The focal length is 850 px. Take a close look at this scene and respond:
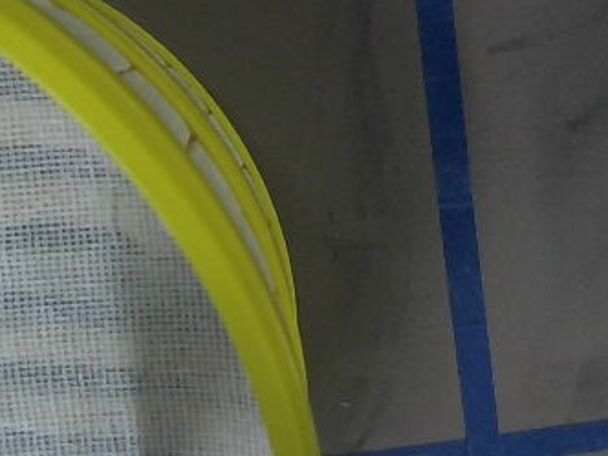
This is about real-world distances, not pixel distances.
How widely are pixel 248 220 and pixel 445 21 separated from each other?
0.117m

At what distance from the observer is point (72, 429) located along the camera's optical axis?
0.163 meters

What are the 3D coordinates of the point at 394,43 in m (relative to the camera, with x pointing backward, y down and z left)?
(-0.239, -0.052, -0.025)

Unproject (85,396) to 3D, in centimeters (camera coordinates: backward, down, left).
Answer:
(-16.1, 3.3, 4.2)

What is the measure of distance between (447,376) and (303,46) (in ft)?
0.350

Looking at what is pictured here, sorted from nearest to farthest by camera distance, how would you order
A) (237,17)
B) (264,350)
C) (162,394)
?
(264,350) → (162,394) → (237,17)

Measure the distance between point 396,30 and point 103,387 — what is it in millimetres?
132

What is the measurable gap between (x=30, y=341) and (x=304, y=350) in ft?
0.361

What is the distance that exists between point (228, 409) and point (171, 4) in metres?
0.124

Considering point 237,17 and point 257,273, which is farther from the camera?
point 237,17

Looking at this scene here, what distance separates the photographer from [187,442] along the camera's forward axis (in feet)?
0.528

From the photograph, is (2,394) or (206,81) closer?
(2,394)

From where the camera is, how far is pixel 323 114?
9.51 inches

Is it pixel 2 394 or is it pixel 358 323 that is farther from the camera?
pixel 358 323

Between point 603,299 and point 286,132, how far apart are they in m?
0.105

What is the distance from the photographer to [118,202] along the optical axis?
5.89 inches

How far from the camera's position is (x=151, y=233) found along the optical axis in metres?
0.151

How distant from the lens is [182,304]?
0.154 metres

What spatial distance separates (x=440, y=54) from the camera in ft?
0.790

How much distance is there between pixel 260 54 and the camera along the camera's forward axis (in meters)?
0.237

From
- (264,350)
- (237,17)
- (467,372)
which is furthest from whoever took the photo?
(467,372)

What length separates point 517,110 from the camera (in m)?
0.245

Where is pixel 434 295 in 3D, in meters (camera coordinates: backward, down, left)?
(-0.255, 0.020, -0.038)
